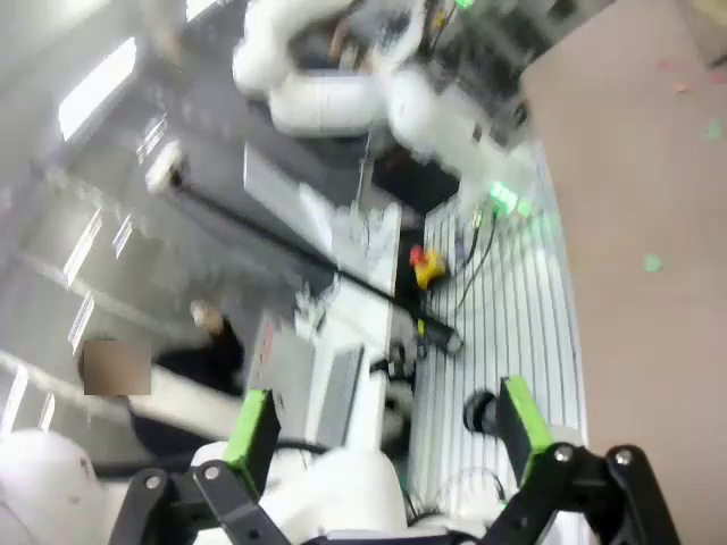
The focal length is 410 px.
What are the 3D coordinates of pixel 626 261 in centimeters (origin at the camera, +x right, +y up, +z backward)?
(36.1, 2.8, -48.3)

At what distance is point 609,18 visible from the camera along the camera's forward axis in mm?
664

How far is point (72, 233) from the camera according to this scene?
2.147 meters

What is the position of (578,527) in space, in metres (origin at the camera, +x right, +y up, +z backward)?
(0.324, -0.370, -0.478)

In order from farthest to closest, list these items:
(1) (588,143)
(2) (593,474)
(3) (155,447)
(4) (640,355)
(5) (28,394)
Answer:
(5) (28,394), (3) (155,447), (1) (588,143), (4) (640,355), (2) (593,474)

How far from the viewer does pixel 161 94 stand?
296.7 cm

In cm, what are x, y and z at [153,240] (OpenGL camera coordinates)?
(-142.6, 28.3, -252.7)

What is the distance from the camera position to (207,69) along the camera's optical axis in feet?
11.113

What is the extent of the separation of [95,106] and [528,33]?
3.086 m

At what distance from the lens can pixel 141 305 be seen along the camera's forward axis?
2315 mm

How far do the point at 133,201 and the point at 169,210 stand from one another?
28.1 centimetres

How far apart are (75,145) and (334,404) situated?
8.932ft

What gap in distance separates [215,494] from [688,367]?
48.5 centimetres

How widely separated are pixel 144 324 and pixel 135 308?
4.60 inches

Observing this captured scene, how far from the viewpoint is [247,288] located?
112.37 inches

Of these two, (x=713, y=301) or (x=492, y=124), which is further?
(x=492, y=124)

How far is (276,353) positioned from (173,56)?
3471 millimetres

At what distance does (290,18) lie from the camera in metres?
0.709

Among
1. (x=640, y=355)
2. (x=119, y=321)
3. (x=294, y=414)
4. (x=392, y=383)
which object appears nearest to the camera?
(x=640, y=355)

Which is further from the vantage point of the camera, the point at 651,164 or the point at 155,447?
the point at 155,447

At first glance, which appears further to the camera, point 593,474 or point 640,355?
point 640,355

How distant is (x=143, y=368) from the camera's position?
4.112 feet

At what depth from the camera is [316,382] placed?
1.167 metres
